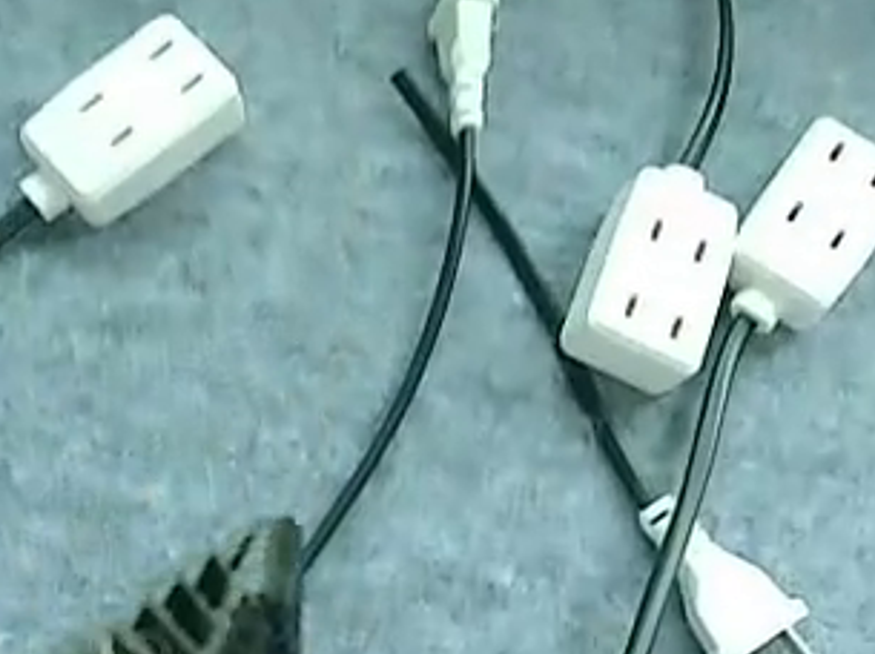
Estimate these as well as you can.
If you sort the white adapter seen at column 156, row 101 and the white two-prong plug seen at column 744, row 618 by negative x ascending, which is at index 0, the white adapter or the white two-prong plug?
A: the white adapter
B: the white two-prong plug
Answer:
B
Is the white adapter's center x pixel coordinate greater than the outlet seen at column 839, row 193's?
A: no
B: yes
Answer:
A
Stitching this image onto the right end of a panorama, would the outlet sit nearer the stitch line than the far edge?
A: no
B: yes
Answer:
A
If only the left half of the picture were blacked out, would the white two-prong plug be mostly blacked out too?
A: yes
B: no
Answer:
B
